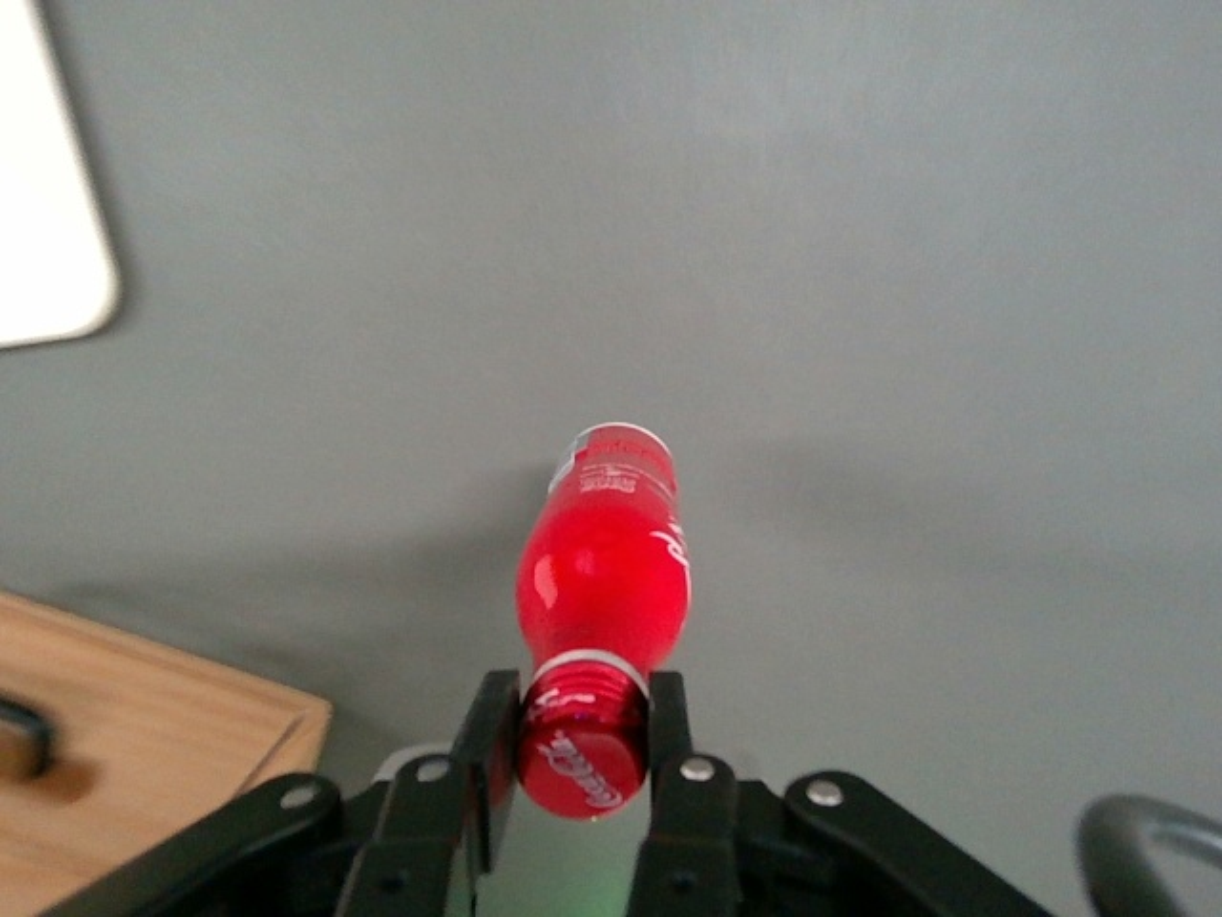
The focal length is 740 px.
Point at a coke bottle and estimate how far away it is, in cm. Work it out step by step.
Position in the image: (608, 558)
Edges: (518, 620), (686, 620)
Apparent size = 686 - 518 = 168 px
True size ~ 4.2 cm
Distance from the camera = focal length * true size / apparent size = 740 * 4.2 / 168 = 18.5 cm
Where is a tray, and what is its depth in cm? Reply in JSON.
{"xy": [42, 211], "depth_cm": 40.4}
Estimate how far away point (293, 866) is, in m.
0.10
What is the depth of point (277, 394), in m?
0.45
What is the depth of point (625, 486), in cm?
20.9
